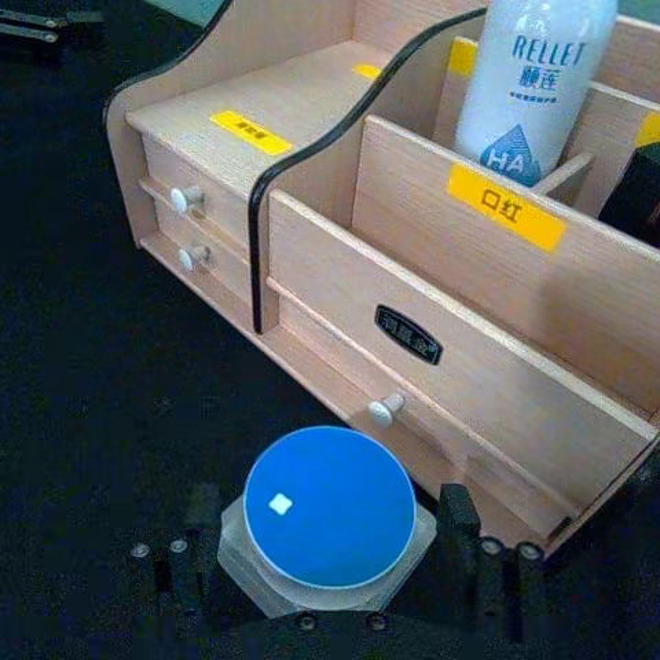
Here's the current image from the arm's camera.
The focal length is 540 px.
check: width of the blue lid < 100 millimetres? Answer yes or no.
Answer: yes
